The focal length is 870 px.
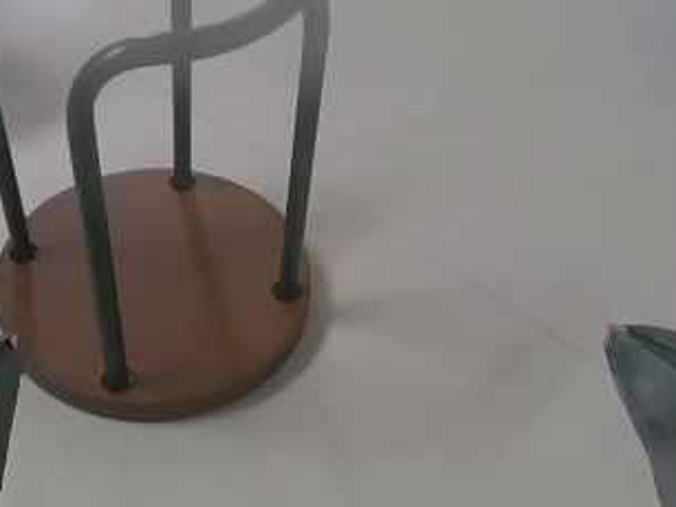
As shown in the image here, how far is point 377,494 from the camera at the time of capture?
0.818 ft

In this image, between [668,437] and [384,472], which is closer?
[668,437]

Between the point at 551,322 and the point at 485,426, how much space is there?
0.052 meters

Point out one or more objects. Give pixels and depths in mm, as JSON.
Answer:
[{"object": "holder", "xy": [155, 294], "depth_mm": 282}]

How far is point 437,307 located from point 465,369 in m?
0.027

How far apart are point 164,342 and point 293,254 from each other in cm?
4.9

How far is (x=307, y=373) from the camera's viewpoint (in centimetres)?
27.6

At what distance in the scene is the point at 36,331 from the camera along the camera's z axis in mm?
265

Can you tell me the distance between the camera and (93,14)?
1.326 feet

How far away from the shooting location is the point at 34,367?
0.256 meters

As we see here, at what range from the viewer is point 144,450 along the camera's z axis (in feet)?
0.814

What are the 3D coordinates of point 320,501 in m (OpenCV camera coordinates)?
(-0.005, 0.070, 0.246)

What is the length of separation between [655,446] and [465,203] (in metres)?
0.251

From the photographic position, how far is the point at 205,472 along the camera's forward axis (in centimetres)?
24.6

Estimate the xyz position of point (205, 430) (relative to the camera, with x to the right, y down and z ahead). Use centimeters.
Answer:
(-4.0, 5.3, 25.6)

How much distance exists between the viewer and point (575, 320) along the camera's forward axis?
307mm

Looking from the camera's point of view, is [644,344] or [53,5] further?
[53,5]
